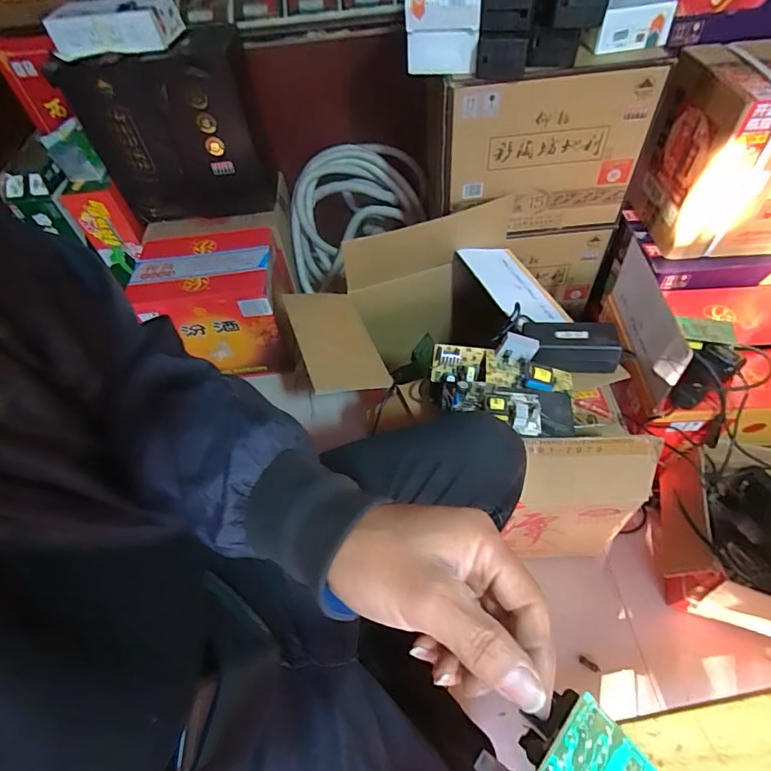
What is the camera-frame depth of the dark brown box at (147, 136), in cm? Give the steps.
Edge pixels: (49, 80), (241, 38)
Physical size across the line of sight ~ 44.8 cm
Apparent size = sqrt((241 - 49)**2 + (80 - 38)**2) = 197 px
Focal length ~ 460 px
Depth = focal length * physical size / apparent size = 460 * 44.8 / 197 = 104.6 cm
